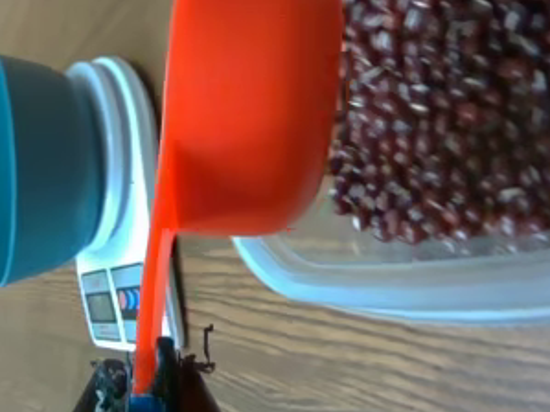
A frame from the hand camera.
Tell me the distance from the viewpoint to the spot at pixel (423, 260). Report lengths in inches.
~7.7 in
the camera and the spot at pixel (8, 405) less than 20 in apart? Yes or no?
No
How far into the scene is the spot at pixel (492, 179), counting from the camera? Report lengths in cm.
~18.1 cm
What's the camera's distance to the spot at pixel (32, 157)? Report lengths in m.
~0.339 m
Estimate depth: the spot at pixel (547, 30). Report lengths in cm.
~16.1 cm
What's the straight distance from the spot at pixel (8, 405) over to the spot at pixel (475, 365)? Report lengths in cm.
~85.3 cm
